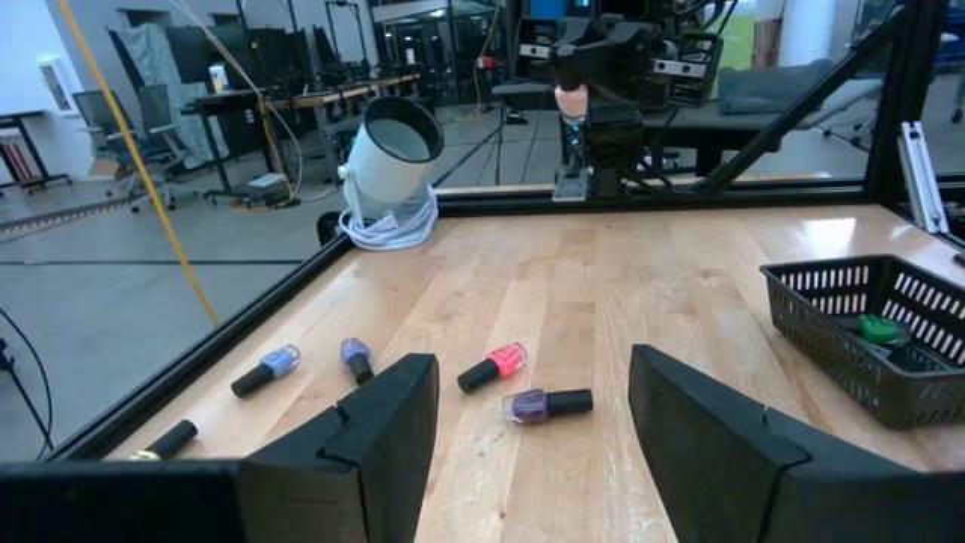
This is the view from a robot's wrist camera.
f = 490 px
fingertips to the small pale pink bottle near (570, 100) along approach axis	33.9 cm
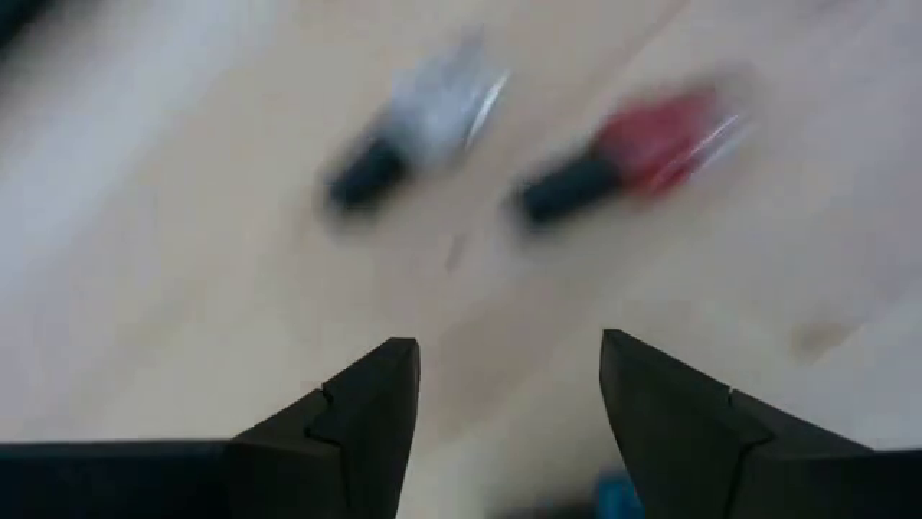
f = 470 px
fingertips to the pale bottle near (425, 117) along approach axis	4.1 cm
